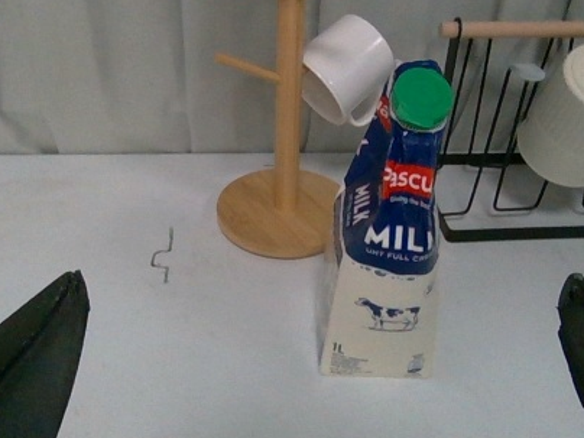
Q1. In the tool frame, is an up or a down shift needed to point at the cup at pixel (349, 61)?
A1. It's down.

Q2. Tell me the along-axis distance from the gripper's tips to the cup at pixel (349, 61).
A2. Around 0.357 metres forward.

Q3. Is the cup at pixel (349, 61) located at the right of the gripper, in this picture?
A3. Yes.

